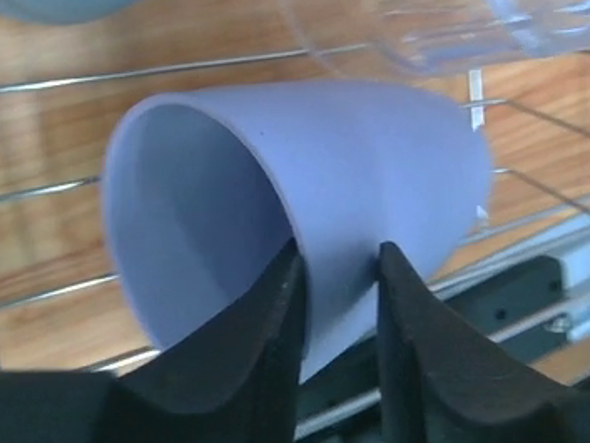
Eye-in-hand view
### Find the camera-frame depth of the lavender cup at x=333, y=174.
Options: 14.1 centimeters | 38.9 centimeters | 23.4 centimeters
14.1 centimeters

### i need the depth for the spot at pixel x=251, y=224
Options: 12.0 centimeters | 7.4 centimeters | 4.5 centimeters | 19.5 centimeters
19.5 centimeters

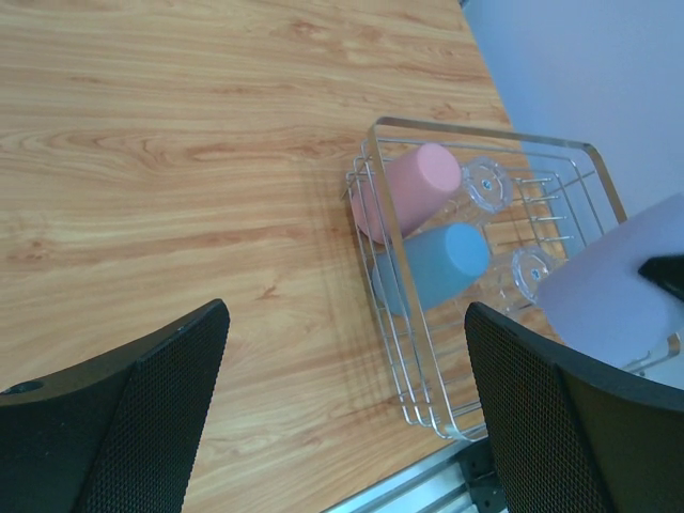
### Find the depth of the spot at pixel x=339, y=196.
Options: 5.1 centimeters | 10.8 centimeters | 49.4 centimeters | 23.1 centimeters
49.4 centimeters

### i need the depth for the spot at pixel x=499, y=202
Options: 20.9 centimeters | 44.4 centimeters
44.4 centimeters

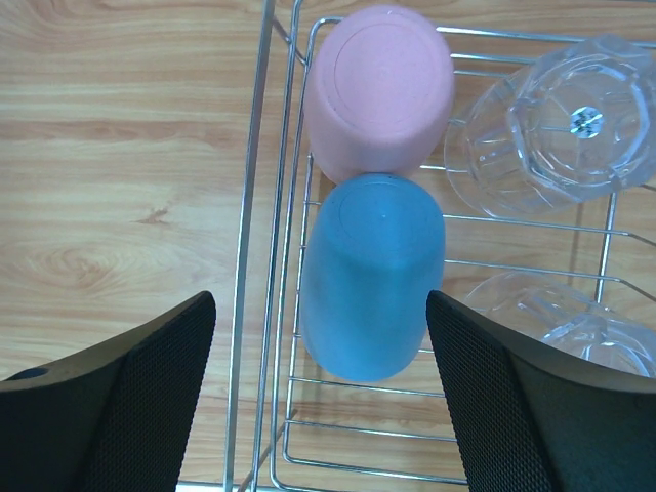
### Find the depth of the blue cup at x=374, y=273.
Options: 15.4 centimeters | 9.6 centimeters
15.4 centimeters

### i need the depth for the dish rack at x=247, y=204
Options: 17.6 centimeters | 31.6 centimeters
17.6 centimeters

